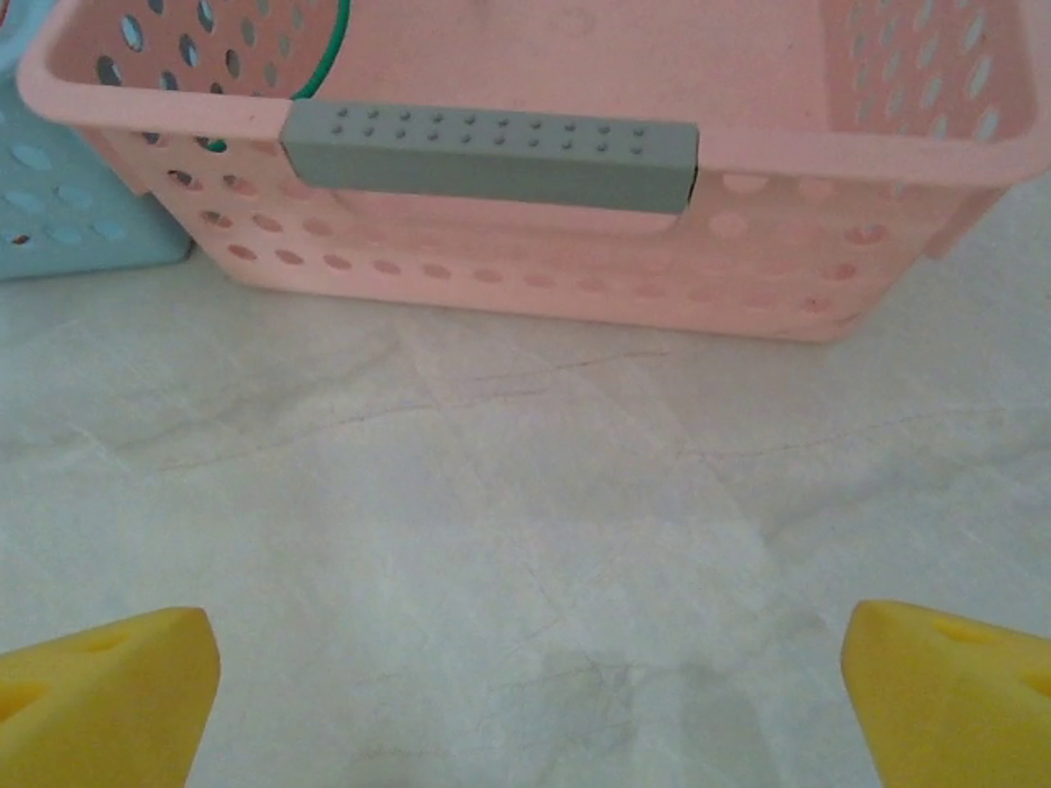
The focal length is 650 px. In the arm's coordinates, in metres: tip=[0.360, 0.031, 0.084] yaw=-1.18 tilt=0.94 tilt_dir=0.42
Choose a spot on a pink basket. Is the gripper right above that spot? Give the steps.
Pink basket: at (789, 183)
Where the gripper would land: (541, 677)
Offset right in the picture ≈ 0.052 m
Offset up in the picture ≈ 0.085 m
Picture right, in the arm's axes = (cos(yaw), sin(yaw)) = (cos(-1.18), sin(-1.18)) = (0.381, -0.925)
Picture up, in the arm's axes = (-sin(yaw), cos(yaw)) = (0.925, 0.381)
Move = offset right * picture right + offset up * picture up = 0.052 * (0.381, -0.925) + 0.085 * (0.925, 0.381) = (0.098, -0.016) m
Target = tip + move = (0.360, 0.031) + (0.098, -0.016) = (0.458, 0.015) m
Length of the move = sqrt(0.098^2 + (-0.016)^2) = 0.099 m
Lined up (within 0.02 m)? 0.099 >= 0.02, so no
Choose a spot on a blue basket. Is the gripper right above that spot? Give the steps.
Blue basket: at (66, 215)
Where the gripper would land: (541, 677)
Offset right in the picture ≈ -0.136 m
Offset up in the picture ≈ 0.123 m
Picture right, in the arm's axes = (cos(yaw), sin(yaw)) = (cos(-1.18), sin(-1.18)) = (0.381, -0.925)
Picture up, in the arm's axes = (-sin(yaw), cos(yaw)) = (0.925, 0.381)
Move = offset right * picture right + offset up * picture up = -0.136 * (0.381, -0.925) + 0.123 * (0.925, 0.381) = (0.062, 0.173) m
Target = tip + move = (0.360, 0.031) + (0.062, 0.173) = (0.422, 0.204) m
Length of the move = sqrt(0.062^2 + 0.173^2) = 0.184 m
Lined up (within 0.02 m)? 0.184 >= 0.02, so no
